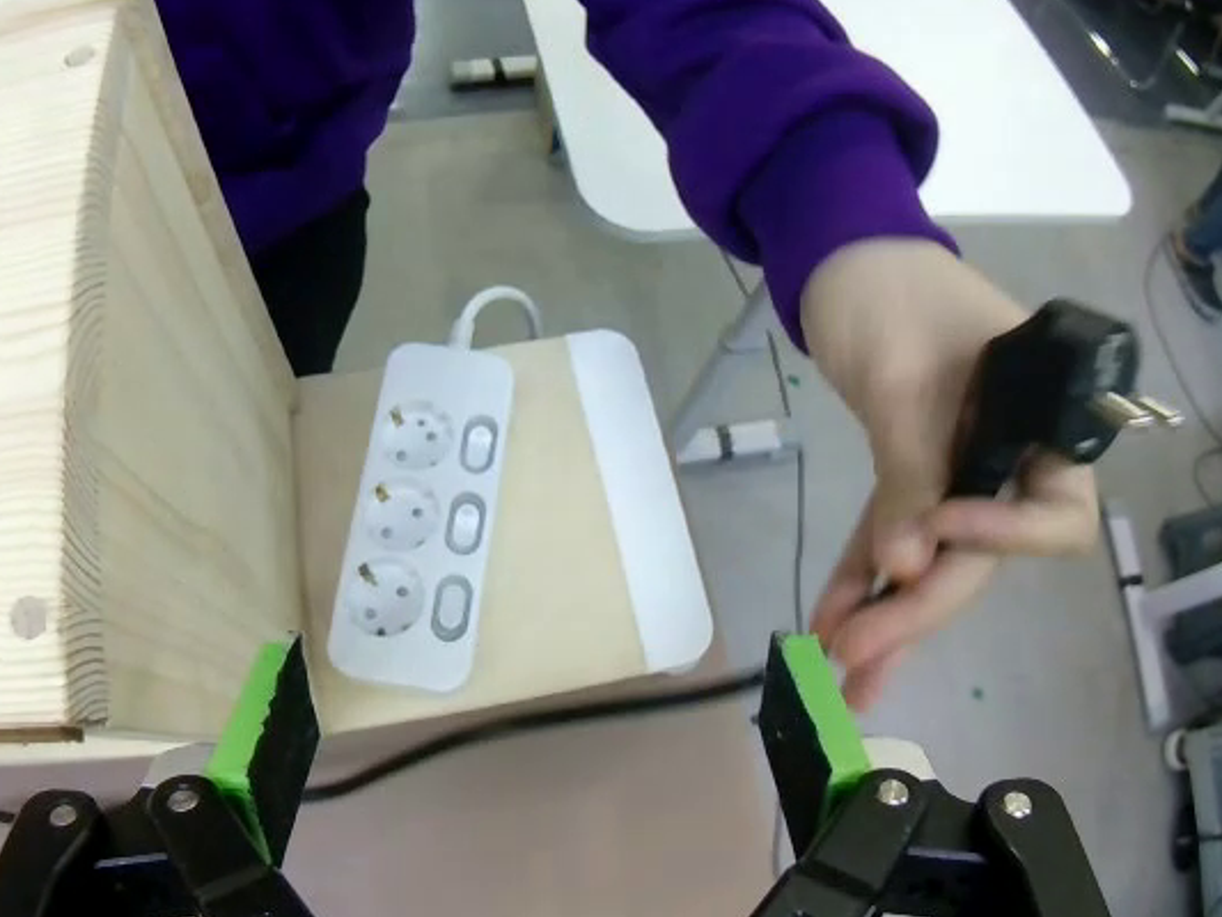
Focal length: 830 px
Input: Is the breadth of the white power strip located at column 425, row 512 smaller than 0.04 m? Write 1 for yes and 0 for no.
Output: 0
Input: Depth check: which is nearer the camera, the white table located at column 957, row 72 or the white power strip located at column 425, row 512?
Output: It's the white power strip.
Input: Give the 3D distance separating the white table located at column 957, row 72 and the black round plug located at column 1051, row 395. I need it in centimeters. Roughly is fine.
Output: Looks like 68 cm.
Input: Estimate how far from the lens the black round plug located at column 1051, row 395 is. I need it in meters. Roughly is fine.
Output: Approximately 0.19 m.
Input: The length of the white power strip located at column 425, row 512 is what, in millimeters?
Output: Somewhere around 173 mm.
